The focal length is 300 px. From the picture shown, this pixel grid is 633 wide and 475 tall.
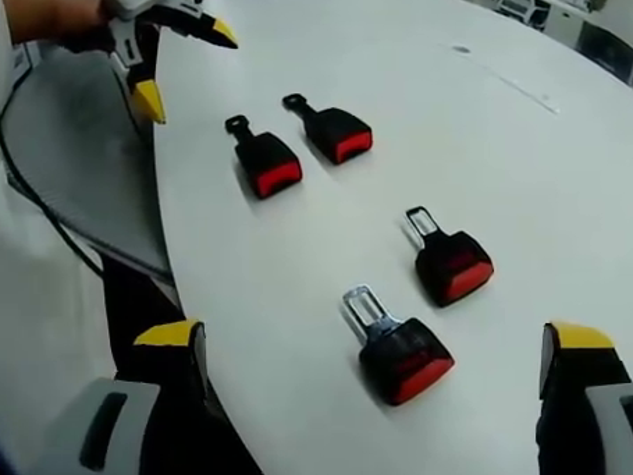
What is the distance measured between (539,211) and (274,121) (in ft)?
1.095

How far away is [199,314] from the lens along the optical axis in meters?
0.221

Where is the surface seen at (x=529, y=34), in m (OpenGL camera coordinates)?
(0.661, 0.640, -0.583)

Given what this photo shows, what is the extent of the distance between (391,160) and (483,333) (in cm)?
20.0

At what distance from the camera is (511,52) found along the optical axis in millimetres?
490

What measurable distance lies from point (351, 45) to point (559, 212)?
1.507 ft

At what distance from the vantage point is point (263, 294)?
0.228m

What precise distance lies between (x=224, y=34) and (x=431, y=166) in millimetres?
275

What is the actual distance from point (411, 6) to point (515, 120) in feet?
1.935

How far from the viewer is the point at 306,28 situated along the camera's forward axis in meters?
0.540

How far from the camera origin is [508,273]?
0.704ft

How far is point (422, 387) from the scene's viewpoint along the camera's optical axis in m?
0.165

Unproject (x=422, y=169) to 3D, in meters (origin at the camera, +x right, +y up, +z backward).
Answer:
(0.112, 0.072, -0.293)

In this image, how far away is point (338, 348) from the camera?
19.9cm

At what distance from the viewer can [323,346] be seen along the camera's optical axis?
0.660 ft

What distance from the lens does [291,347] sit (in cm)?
20.3

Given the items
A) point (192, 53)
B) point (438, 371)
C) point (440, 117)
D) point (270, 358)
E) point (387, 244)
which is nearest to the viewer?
point (438, 371)

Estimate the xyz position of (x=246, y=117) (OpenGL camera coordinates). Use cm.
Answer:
(-9.4, 15.1, -35.2)

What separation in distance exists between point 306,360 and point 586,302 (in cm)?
25.4

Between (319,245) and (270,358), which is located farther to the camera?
(319,245)

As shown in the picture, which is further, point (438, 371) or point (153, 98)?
point (153, 98)

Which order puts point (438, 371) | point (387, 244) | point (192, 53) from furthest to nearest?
point (192, 53) → point (387, 244) → point (438, 371)
